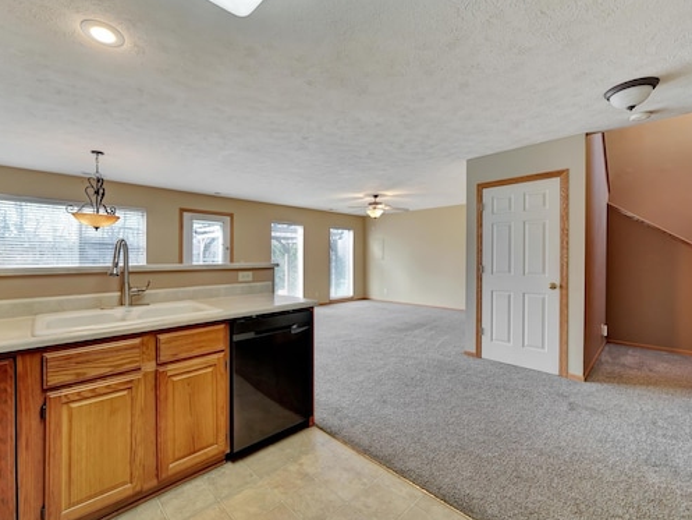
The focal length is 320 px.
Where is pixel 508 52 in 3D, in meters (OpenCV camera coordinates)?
(0.89, -1.14, 1.86)

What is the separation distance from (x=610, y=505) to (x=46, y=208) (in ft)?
19.9

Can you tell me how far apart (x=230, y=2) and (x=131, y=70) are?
49.2 inches

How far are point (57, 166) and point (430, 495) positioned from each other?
5.12m

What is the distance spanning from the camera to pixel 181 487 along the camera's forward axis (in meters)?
1.62

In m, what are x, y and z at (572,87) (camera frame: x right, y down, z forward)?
(1.49, -1.14, 2.27)

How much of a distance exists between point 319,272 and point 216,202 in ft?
9.30

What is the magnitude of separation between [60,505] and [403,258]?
724 cm

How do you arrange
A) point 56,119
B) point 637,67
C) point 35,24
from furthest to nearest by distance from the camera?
point 56,119
point 637,67
point 35,24

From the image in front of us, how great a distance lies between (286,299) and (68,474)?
1.38 m

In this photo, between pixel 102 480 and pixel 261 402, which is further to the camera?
pixel 261 402

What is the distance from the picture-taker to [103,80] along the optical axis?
1992 millimetres

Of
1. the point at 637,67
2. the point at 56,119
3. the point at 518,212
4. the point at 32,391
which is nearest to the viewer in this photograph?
the point at 32,391

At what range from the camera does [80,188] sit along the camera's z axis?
4.31m

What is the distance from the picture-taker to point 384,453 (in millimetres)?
1963

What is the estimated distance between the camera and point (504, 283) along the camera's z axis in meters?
3.61

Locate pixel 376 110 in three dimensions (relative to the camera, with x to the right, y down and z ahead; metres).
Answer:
(0.23, -1.16, 2.57)

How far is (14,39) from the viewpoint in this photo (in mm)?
1582

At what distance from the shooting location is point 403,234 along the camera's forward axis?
26.1 feet

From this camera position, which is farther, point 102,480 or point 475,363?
point 475,363

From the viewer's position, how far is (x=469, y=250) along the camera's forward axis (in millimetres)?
3902

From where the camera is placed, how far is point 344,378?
3124 millimetres

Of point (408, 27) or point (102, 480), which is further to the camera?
point (408, 27)
